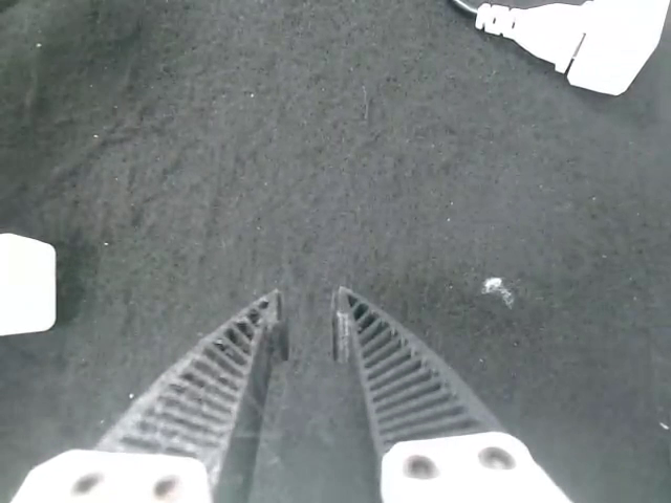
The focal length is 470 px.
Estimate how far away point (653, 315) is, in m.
0.161
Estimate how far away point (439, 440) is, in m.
0.082
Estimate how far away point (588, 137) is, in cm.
17.6
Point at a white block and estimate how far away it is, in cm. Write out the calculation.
Location: (22, 282)
Opposite edges: (28, 237), (28, 332)
Apparent size = 332 - 237 = 95 px
True size ~ 3.0 cm
Depth = focal length * true size / apparent size = 470 * 3.0 / 95 = 14.8 cm
